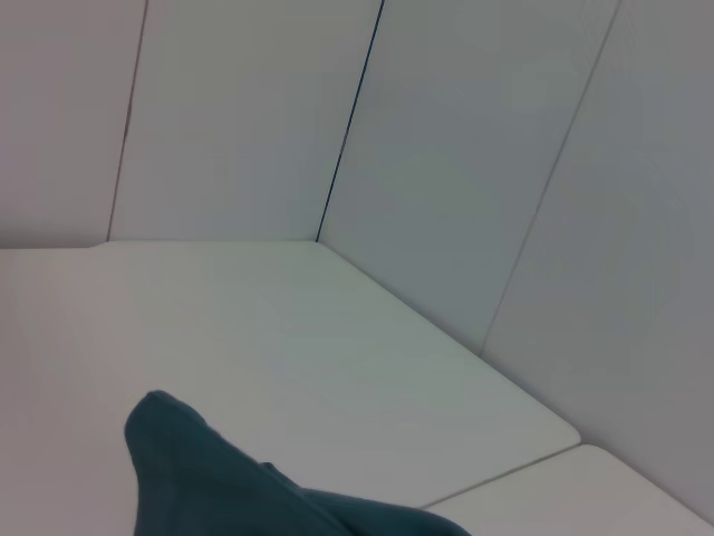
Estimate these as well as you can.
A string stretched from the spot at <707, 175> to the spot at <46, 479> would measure 72.7cm.
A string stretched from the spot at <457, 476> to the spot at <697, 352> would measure 31.6cm.
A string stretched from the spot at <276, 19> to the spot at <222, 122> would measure 16.5cm.
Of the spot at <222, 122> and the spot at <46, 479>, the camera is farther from the spot at <222, 122>.
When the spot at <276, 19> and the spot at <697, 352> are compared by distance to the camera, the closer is the spot at <697, 352>.
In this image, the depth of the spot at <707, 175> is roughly 76.3cm.
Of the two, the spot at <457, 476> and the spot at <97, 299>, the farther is the spot at <97, 299>.
